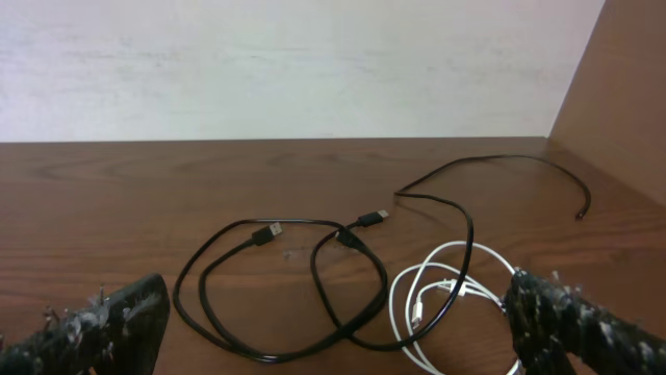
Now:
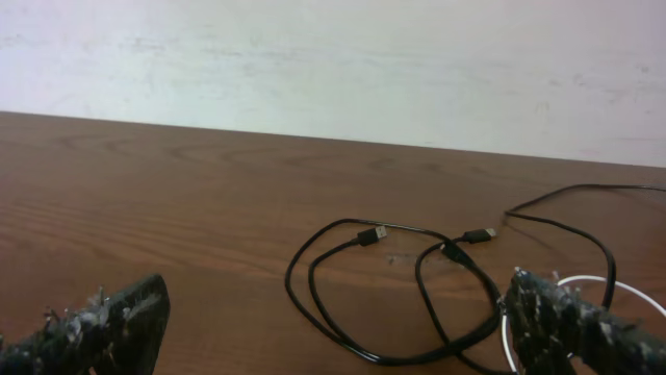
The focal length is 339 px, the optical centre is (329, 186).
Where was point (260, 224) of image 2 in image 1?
[147, 239]
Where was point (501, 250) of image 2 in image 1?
[393, 229]
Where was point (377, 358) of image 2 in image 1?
[271, 358]
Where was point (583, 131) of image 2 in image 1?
[461, 111]
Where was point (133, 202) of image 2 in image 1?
out of view
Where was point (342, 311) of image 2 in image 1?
[235, 317]
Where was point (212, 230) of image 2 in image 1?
[89, 255]
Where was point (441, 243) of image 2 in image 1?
[336, 231]
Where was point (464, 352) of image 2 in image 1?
[355, 333]
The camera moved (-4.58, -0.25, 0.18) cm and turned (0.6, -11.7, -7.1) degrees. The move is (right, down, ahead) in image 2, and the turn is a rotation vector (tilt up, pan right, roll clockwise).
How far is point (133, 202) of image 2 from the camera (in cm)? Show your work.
Match in image 1: out of view, so can't triangulate
Depth ~ 42.8 cm
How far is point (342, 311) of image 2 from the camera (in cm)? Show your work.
Match in image 1: (235, 317)
Lens distortion: small
Corrected for the turn = (235, 317) rotated by (-0.6, 11.7, 7.1) degrees = (291, 308)
Shift in x = 291 - 342 = -51 px
Pixels from centre = 291 - 329 = -38 px
Depth = (focal length * move right - pixels from centre * move ahead) / shift = (339 * (-4.58) - (-38) * 0.18) / (-51) = (-1552.62 - (-6.84)) / (-51) = -1545.78 / (-51) = 30.3 cm
